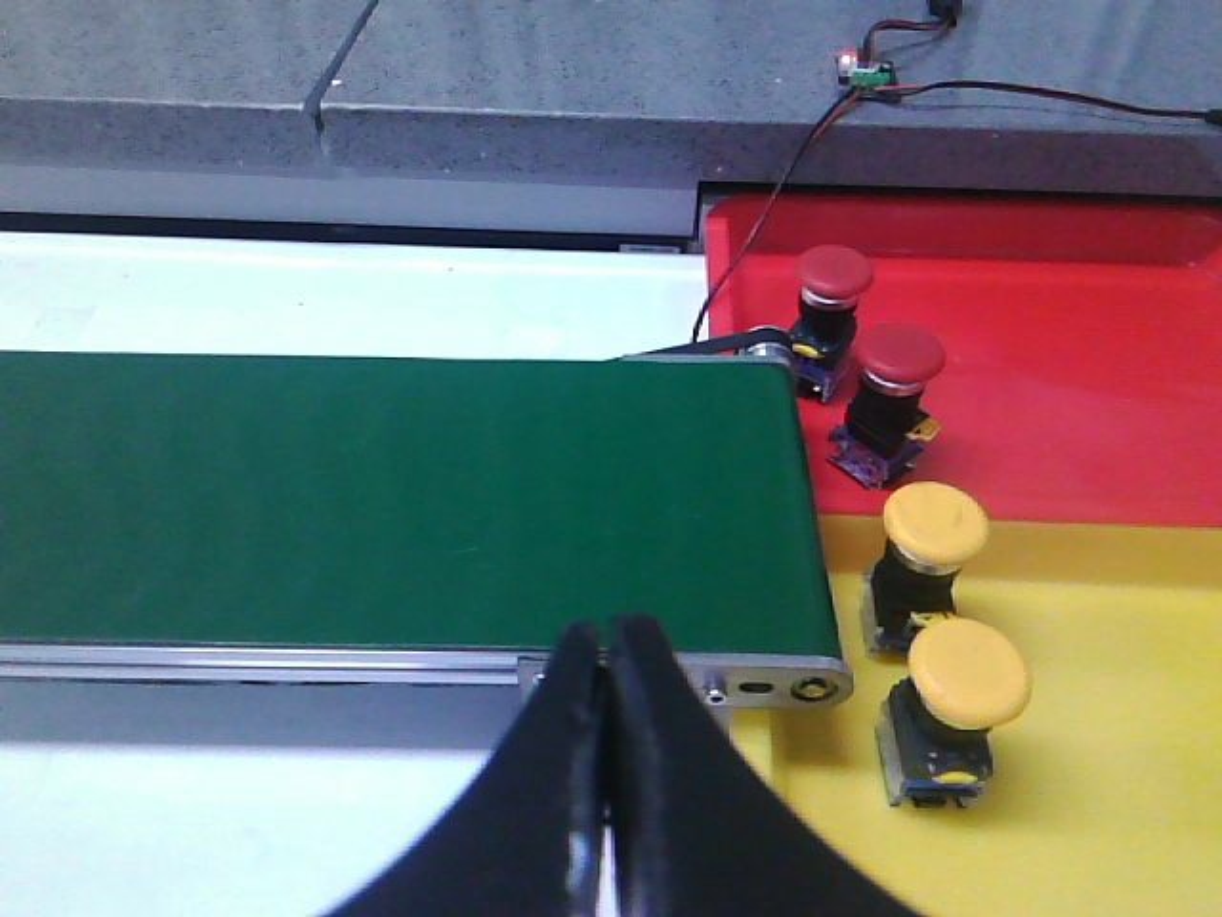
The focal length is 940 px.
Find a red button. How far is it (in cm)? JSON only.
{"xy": [902, 354], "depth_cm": 41.0}
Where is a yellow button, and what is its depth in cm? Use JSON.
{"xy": [969, 673], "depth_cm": 30.3}
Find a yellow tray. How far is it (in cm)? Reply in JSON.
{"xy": [1096, 820], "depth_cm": 34.6}
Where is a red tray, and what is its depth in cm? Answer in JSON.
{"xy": [1075, 310], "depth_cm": 55.4}
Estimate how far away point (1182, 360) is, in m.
0.522
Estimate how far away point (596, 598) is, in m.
0.334
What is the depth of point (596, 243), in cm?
60.6
